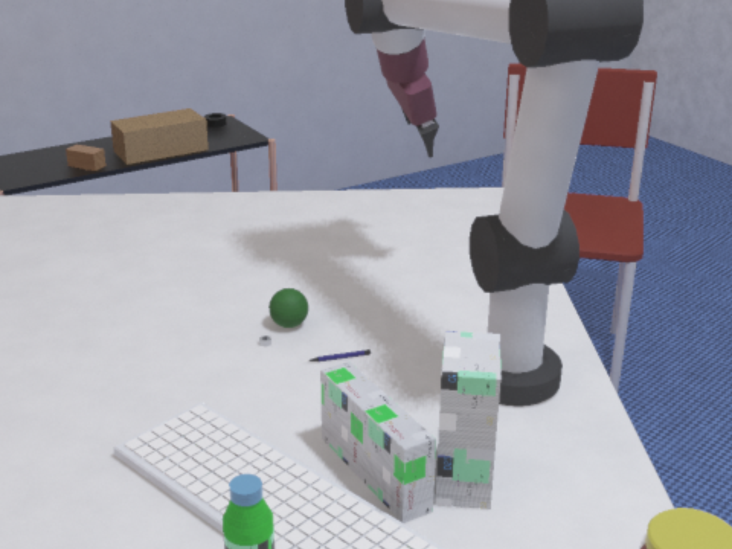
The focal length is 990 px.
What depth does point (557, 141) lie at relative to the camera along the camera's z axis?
1.06 meters

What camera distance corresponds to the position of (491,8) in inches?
41.77

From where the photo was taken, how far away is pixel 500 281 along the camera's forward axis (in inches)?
45.33

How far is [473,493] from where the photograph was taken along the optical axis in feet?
3.41

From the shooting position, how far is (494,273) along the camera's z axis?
115.3cm

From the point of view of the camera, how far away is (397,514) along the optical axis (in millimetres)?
1030

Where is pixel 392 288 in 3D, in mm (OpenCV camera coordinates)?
(40, 22, 1508)

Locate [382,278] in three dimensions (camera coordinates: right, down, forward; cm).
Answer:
(2.5, 0.6, 154.1)

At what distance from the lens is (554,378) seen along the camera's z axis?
122.5 cm

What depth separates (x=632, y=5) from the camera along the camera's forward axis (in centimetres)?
97.1

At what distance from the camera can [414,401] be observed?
123.1 cm

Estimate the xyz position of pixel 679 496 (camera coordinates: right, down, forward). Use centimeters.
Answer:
(77.9, 55.3, 248.3)
